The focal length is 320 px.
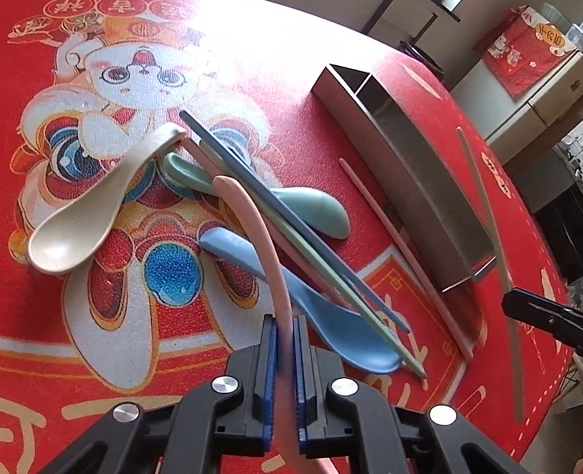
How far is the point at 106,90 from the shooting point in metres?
0.216

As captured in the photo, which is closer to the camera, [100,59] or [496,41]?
[100,59]

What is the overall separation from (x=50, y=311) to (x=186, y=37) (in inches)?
12.59

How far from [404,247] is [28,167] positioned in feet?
0.994

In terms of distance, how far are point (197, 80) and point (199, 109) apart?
46 mm

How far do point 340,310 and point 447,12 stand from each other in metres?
1.904

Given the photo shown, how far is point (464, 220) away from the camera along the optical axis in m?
0.324

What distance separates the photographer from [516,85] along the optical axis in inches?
53.29

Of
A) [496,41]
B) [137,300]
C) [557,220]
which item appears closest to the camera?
[137,300]

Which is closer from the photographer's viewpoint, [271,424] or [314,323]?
[271,424]

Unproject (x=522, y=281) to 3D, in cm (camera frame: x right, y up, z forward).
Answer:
(35.2, -6.6, 39.3)

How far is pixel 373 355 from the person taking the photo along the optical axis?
0.627 feet

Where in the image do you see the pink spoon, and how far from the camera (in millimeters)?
[257,227], 120 millimeters

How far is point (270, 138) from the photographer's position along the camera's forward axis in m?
0.273

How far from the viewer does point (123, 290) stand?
0.155 m

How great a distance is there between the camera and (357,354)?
0.617ft

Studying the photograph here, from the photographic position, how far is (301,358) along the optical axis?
93 millimetres

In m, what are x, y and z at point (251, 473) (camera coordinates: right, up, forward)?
(-0.020, -0.124, 0.135)
